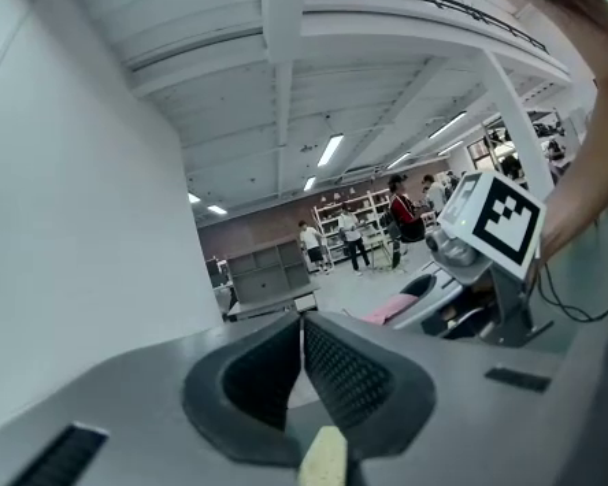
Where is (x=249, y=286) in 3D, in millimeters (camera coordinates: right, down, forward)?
(-652, 544, 2478)

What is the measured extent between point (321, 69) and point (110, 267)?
100.13 inches

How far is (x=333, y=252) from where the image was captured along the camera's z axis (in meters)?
4.788

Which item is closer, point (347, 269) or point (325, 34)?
point (325, 34)

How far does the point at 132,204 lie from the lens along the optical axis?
1.030 metres

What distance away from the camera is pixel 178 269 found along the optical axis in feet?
4.893

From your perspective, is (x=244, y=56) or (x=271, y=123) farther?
(x=271, y=123)

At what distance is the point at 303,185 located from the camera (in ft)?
15.117

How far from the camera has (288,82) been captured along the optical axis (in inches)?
63.64

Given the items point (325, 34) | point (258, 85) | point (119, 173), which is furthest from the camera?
point (258, 85)

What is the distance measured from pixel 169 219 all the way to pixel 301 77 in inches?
79.41

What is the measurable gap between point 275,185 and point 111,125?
149.87 inches

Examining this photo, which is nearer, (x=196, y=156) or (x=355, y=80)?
(x=355, y=80)

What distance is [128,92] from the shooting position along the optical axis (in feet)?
3.238

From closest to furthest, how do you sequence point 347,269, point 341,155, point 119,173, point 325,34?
1. point 119,173
2. point 325,34
3. point 341,155
4. point 347,269

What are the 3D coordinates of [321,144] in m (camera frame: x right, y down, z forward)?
(0.338, -1.863, 3.603)

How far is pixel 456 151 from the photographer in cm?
412.2

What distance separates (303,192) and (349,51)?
345.9cm

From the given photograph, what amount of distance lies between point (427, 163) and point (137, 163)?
18.152ft

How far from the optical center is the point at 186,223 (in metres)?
1.871

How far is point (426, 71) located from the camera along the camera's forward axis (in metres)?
1.977

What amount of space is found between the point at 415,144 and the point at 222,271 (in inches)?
202.81

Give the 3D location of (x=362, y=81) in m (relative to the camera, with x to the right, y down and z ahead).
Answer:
(0.792, -2.081, 2.135)
